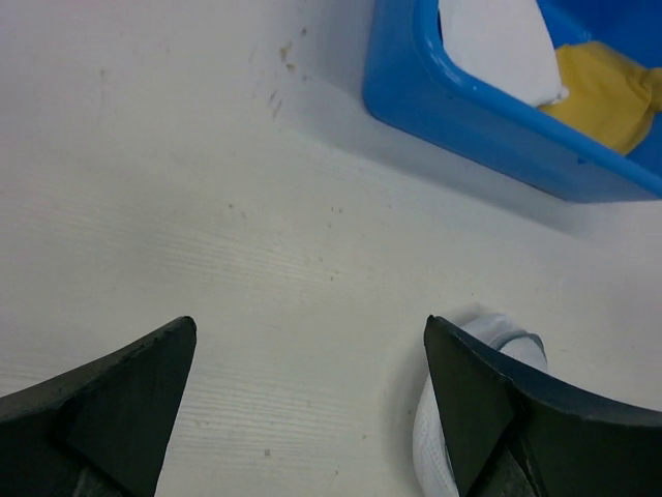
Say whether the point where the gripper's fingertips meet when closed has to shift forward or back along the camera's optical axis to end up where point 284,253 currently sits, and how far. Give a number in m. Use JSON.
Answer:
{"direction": "forward", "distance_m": 0.175}

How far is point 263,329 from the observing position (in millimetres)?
310

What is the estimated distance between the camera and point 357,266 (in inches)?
13.90

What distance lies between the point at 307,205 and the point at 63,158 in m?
0.173

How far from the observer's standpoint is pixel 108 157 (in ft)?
0.892

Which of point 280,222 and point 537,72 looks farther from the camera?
point 537,72

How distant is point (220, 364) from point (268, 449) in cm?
7.6

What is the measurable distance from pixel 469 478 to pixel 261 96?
0.304 m

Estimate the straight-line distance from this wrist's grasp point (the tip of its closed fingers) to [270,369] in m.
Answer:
0.180

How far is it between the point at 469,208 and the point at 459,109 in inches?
5.29

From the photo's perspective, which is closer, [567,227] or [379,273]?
[379,273]

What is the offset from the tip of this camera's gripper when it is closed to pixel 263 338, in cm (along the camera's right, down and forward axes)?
(-4.9, 4.2, 16.2)

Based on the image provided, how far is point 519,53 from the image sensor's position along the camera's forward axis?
1.307ft

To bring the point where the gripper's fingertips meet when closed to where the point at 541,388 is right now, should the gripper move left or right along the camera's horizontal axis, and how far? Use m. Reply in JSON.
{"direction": "right", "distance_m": 0.049}

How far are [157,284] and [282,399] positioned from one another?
12.8 centimetres

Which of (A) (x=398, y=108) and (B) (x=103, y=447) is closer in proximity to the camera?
(B) (x=103, y=447)

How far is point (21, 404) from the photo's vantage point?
0.072 meters

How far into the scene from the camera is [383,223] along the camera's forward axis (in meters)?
0.369

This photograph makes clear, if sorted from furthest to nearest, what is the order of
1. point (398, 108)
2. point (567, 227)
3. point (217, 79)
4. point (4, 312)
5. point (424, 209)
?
point (567, 227)
point (424, 209)
point (398, 108)
point (217, 79)
point (4, 312)

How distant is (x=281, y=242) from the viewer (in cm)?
32.3

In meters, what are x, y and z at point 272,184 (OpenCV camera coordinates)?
(-0.052, -0.054, 0.324)

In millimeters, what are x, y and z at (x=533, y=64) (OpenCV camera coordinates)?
(199, -190, 405)

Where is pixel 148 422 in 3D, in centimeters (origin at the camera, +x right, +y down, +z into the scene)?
(-5.0, 4.5, 10.6)

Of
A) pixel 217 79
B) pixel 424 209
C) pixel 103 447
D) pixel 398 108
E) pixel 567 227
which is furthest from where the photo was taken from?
pixel 567 227

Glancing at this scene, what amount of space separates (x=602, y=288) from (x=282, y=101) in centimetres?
46.3

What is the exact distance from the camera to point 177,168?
29.2 centimetres

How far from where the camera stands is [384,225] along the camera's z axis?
370mm
